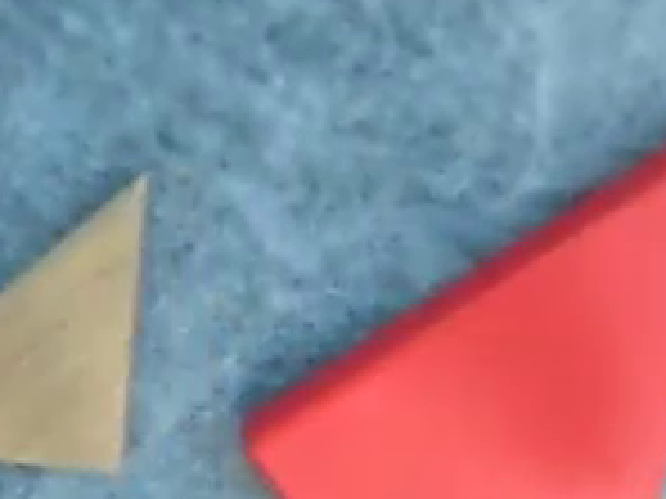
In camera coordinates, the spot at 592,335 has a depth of 13.0 centimeters.
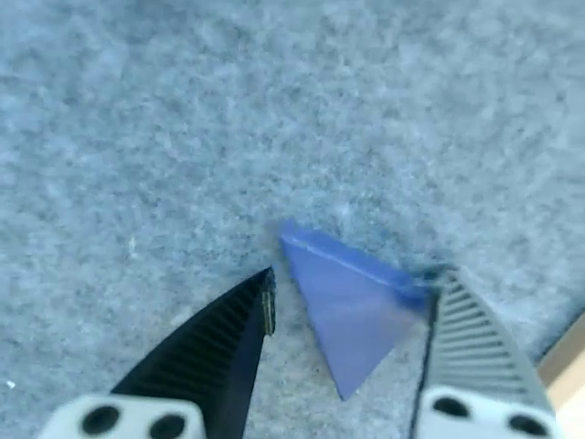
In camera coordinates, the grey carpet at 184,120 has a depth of 9.6 centimeters.
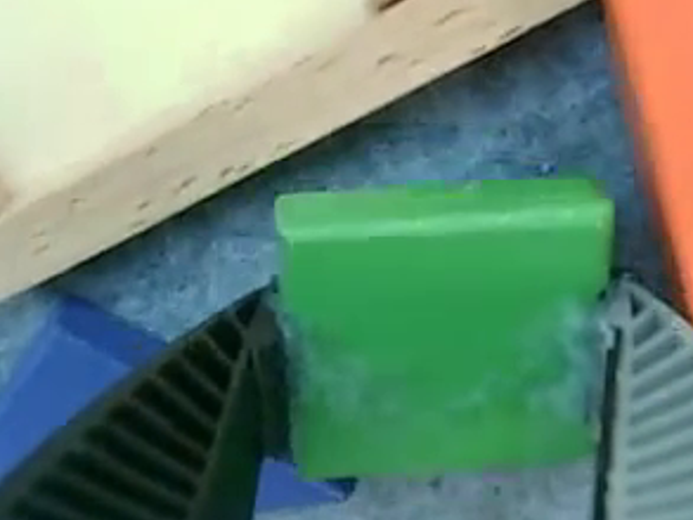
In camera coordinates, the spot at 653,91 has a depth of 9.8 centimeters.
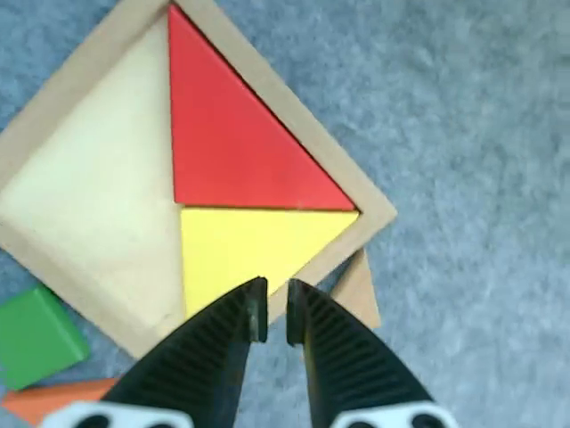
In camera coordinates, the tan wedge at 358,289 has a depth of 16.2 centimeters.
